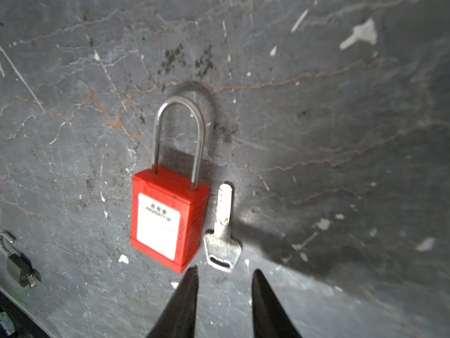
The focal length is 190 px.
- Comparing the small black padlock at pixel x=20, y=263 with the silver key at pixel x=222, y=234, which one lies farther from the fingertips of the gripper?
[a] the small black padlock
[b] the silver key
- [a] the small black padlock
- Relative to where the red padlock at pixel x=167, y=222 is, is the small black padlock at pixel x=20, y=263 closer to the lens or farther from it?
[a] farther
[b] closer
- [a] farther
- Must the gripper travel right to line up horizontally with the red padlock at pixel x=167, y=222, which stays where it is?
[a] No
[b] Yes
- [a] No
